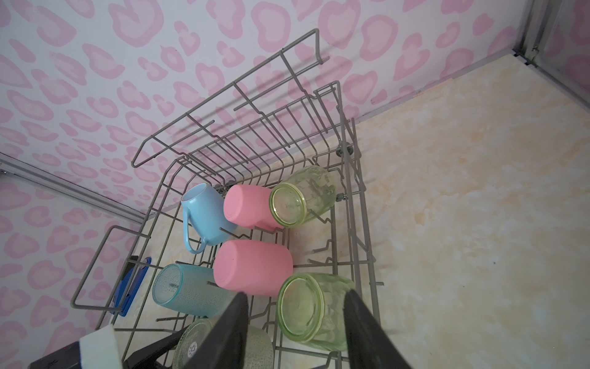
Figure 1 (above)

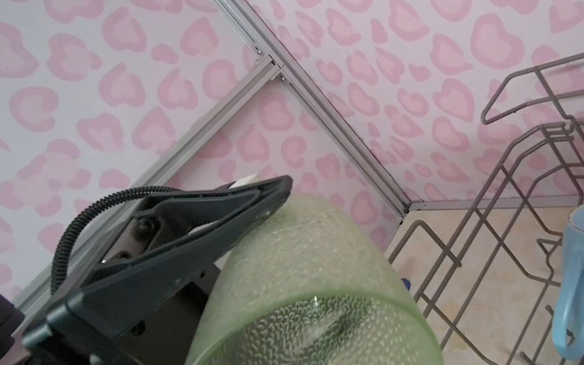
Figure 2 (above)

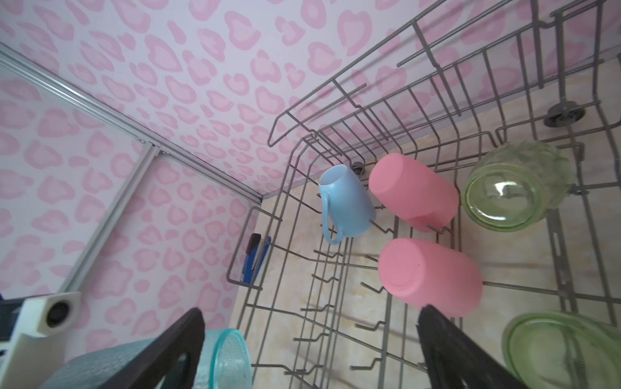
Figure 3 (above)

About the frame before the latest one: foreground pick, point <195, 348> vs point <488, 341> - Point <195, 348>
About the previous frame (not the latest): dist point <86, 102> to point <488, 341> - 652 millimetres
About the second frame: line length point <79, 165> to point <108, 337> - 560 millimetres
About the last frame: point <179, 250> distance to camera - 693 millimetres
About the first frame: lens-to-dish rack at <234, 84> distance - 321 millimetres
